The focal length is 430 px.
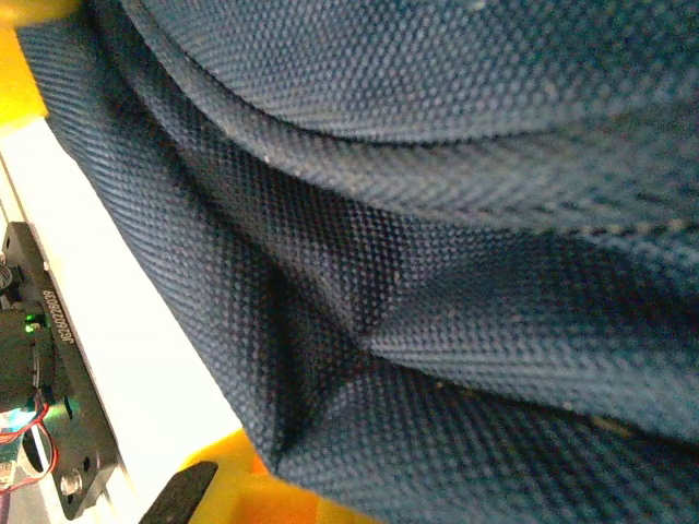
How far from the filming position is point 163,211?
0.074 m

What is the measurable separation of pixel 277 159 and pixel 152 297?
15.4 cm

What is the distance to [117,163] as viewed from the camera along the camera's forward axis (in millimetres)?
76

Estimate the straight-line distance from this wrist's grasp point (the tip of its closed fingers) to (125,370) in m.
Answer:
0.169

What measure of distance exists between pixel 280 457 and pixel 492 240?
0.044 metres

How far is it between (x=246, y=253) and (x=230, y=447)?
3.1 centimetres

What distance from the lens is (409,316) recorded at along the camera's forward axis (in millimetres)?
66

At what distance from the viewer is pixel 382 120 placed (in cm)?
5.7

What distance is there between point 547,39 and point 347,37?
0.96 inches

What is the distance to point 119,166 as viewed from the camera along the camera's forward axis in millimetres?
76

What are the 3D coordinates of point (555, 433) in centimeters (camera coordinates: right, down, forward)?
(2.4, 2.0, 5.0)

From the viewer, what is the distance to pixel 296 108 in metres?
0.062

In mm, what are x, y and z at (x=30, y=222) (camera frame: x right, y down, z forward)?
(-233, -29, 312)

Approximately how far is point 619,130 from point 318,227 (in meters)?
0.044

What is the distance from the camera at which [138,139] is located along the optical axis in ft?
0.253

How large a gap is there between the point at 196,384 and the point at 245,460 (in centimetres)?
12.0

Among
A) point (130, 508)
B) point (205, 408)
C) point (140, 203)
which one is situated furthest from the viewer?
point (130, 508)

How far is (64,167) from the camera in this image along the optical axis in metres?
0.263

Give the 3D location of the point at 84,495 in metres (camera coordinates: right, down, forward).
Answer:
(-0.148, 0.131, 0.239)

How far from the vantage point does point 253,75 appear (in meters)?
0.064

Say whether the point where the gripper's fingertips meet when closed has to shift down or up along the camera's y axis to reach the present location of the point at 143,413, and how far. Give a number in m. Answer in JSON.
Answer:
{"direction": "down", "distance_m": 0.039}

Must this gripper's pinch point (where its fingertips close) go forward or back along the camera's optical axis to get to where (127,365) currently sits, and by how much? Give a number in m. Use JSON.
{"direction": "forward", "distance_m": 0.121}

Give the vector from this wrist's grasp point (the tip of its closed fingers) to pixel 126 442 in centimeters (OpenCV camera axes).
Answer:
(-11.6, 6.0, 12.6)

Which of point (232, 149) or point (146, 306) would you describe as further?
point (146, 306)

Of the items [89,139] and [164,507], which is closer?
[164,507]

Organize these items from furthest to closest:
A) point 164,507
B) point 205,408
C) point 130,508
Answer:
point 130,508 > point 205,408 > point 164,507
